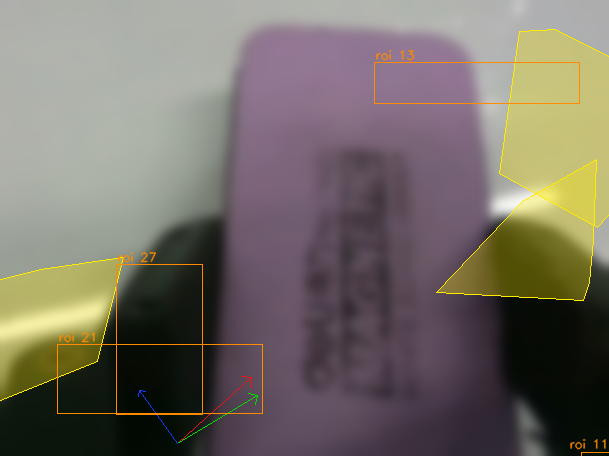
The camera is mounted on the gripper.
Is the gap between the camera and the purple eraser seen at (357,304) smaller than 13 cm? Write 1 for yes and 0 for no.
1
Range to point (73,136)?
15 cm
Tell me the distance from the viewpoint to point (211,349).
8 cm
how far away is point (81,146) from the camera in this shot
15 cm
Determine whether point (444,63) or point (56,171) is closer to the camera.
point (444,63)
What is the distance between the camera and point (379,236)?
9 cm
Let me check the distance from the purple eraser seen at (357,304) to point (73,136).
10 cm
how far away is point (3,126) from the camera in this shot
15 cm
